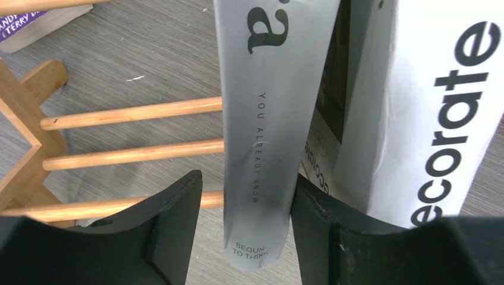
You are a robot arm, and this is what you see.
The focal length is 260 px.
Question: How far back from the lens is the purple paperback? Spell it out.
Answer: Thirty-two centimetres.

Question: Which way should I jog the tool to line it up with the purple paperback, left or right?
Answer: Left.

